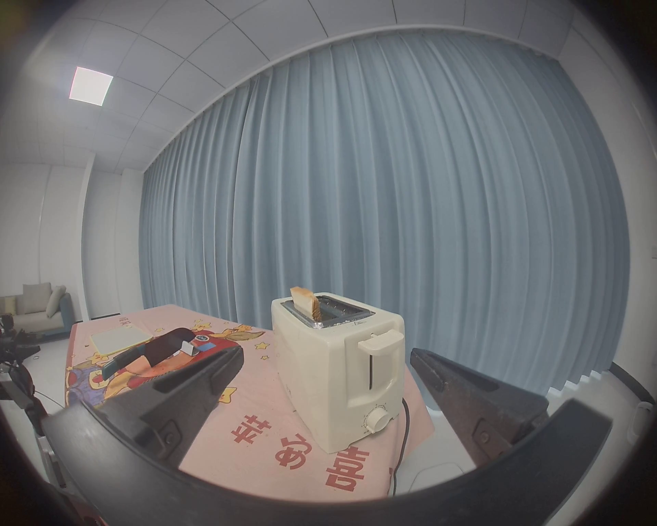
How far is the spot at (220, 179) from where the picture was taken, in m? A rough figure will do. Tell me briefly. Approximately 1.33 m.
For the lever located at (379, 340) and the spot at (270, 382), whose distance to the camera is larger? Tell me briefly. The spot at (270, 382), it's more distant.
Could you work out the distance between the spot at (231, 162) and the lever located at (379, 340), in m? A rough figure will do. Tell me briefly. roughly 1.68 m
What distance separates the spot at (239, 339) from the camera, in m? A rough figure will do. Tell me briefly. Roughly 0.48 m.
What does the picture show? A white toaster with a slice of bread sticking out stands on a pink patterned tablecloth between two dark gripper jaws, with a blue-grey curtain behind it.
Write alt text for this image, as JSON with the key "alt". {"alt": "Fisheye view past dark gripper jaws of a white toaster holding bread on a pink-covered table, with a long blue-grey curtain behind"}
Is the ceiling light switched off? No, the square ceiling light is glowing.
